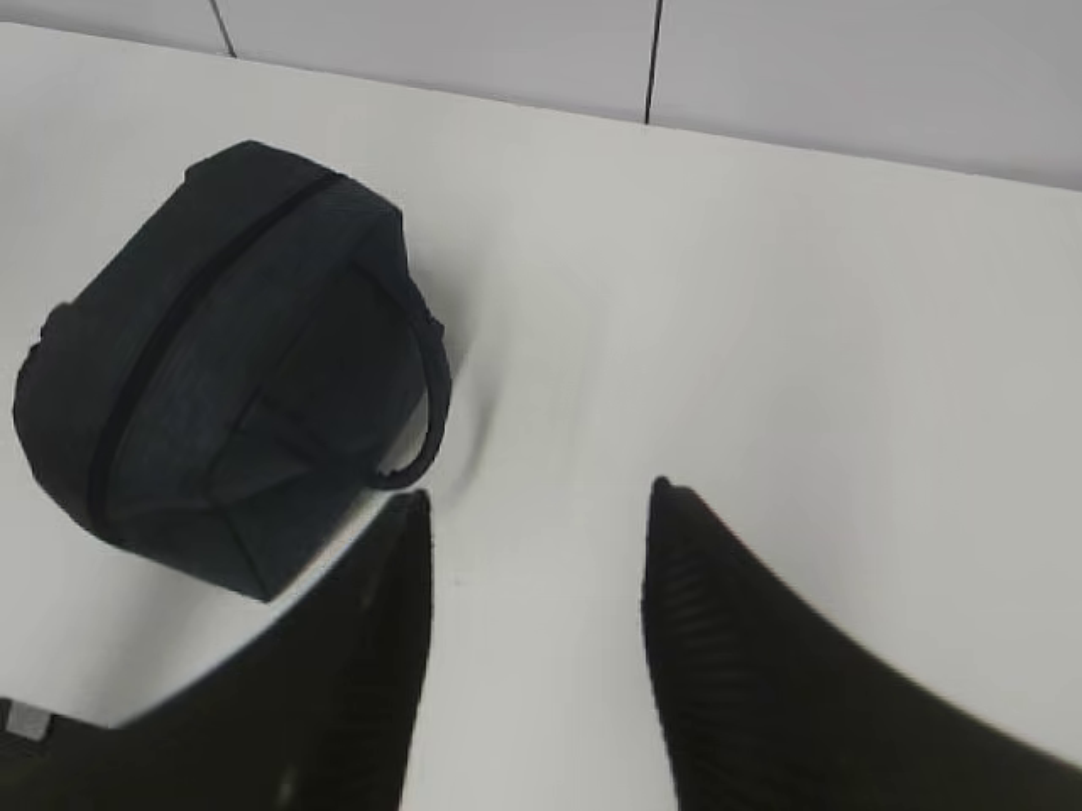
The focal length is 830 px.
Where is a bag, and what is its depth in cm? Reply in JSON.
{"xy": [212, 401], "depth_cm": 35.2}
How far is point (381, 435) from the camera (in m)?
0.479
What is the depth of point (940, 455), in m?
0.554
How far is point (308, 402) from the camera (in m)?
0.393
